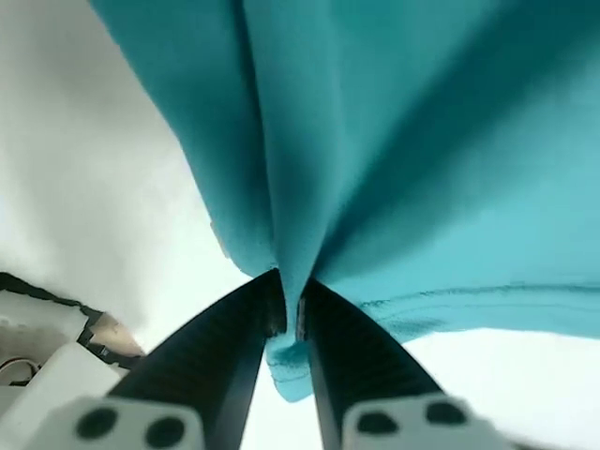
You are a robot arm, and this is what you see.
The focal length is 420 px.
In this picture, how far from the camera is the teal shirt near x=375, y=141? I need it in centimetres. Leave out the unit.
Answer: 13.1
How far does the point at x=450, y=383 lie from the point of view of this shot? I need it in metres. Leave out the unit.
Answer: 0.196
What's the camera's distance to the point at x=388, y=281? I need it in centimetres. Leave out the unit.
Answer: 15.1
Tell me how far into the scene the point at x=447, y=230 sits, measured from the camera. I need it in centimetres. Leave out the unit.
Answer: 13.3
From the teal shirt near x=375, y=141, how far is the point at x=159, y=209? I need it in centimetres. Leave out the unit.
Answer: 9.6
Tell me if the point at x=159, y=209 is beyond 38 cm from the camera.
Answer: no
